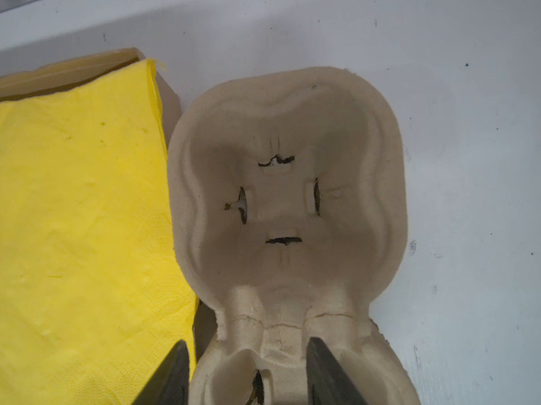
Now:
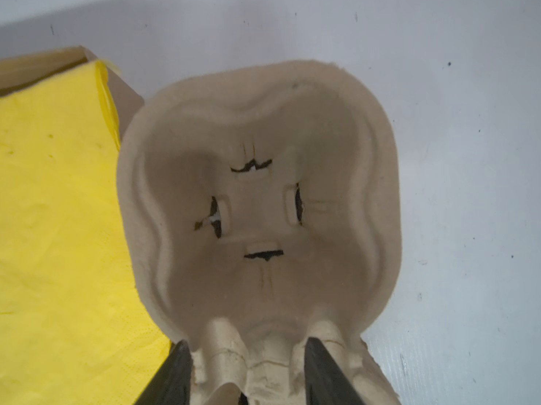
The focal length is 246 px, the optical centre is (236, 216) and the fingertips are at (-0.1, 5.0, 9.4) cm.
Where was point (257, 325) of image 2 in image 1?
[275, 290]
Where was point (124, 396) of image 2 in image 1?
[151, 358]
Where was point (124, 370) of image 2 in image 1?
[152, 334]
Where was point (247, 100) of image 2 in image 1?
[275, 97]
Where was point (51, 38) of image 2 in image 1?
[105, 44]
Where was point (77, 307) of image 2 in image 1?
[115, 274]
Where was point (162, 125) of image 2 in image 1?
[206, 117]
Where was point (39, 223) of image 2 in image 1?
[88, 199]
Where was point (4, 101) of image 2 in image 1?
[67, 94]
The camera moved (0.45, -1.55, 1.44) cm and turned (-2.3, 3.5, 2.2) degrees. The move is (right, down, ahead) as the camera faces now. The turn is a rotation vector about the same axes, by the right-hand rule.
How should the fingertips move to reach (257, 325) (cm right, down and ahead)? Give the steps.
Same point in image 1: (275, 290)
Lens distortion: small
Without the rotation = (275, 290) rotated by (2.3, -3.5, -2.2) degrees = (262, 278)
Disparity in y = 278 − 325 = -47 px
Pixels from centre = 278 − 216 = 62 px
Depth = (focal length × move down − pixels from centre × move ahead) / disparity = (246 × (-1.55) − 62 × 1.44) / (-47) = (-381.3 − 89.28) / (-47) = -470.58 / (-47) = 10.0 cm
Right of the camera ≈ 0.8 cm
Down from the camera ≈ 4.2 cm
From the fingertips = (right, down, depth) − fingertips = (0.8, 4.2, 10.0) − (-0.1, 5.0, 9.4) = (0.9, -0.8, 0.6) cm
Is that point where the fingertips would close? maybe
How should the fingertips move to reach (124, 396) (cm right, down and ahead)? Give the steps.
Same point in image 1: (151, 358)
Lens distortion: small
Without the rotation = (151, 358) rotated by (2.3, -3.5, -2.2) degrees = (141, 352)
Disparity in y = 352 − 396 = -44 px
Pixels from centre = 352 − 216 = 136 px
Depth = (focal length × move down − pixels from centre × move ahead) / disparity = (246 × (-1.55) − 136 × 1.44) / (-44) = (-381.3 − 195.84) / (-44) = -577.14 / (-44) = 13.1 cm
Right of the camera ≈ -6.1 cm
Down from the camera ≈ 9.0 cm
From the fingertips = (right, down, depth) − fingertips = (-6.1, 9.0, 13.1) − (-0.1, 5.0, 9.4) = (-6.0, 4.0, 3.7) cm
Is that point where the fingertips would close? no
